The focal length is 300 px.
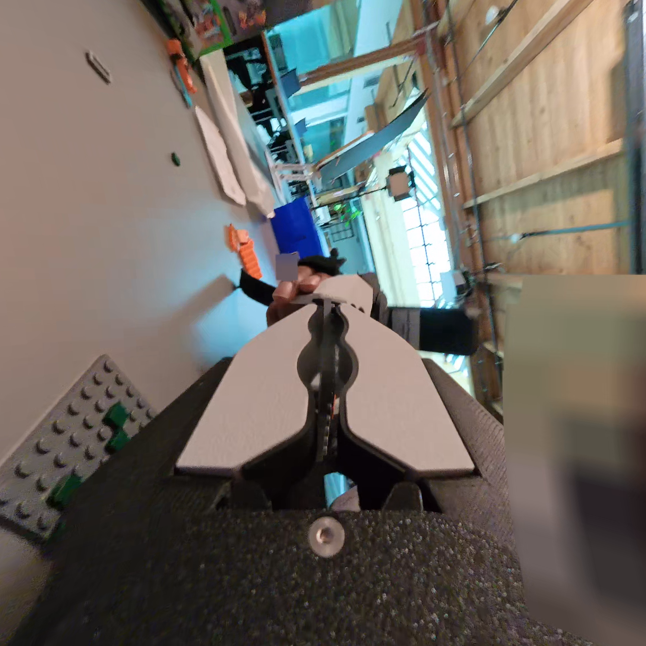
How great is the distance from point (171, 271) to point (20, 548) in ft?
0.534

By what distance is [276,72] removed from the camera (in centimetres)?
262.0

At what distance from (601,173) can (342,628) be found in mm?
4033

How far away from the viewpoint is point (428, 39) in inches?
172.06

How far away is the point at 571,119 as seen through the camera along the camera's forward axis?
115.47 inches

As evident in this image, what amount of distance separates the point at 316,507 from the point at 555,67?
4436 mm

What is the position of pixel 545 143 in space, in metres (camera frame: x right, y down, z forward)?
(2.478, -1.984, 3.325)

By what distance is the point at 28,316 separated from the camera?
0.112 meters

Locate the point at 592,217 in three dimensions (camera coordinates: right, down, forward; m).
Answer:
(2.704, -1.051, 2.969)

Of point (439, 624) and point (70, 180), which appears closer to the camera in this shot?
point (439, 624)

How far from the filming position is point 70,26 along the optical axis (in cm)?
18.1

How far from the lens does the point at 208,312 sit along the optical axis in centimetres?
25.4

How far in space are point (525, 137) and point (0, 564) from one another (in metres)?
4.867

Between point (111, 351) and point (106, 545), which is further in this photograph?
point (111, 351)

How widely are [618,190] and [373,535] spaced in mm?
3883

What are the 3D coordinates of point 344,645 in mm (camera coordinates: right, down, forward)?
(3, 42, 38)

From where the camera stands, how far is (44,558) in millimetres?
95

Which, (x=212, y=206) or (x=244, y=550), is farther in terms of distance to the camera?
(x=212, y=206)

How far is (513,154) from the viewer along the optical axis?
383.3 cm

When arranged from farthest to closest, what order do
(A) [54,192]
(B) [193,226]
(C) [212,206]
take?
1. (C) [212,206]
2. (B) [193,226]
3. (A) [54,192]

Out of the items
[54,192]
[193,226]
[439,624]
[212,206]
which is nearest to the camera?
[439,624]

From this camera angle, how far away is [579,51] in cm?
269.5

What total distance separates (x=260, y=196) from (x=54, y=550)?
482mm
